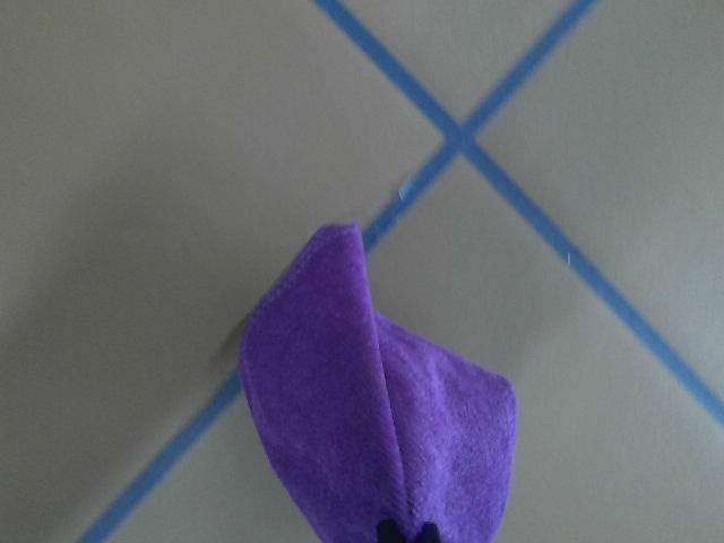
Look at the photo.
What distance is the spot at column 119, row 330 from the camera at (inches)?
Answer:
10
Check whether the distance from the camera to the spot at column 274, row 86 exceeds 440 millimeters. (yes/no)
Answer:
no
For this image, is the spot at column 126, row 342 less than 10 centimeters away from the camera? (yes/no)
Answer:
no
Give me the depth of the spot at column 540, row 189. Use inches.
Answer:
11
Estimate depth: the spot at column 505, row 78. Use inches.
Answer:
11
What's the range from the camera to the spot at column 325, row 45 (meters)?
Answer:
0.27
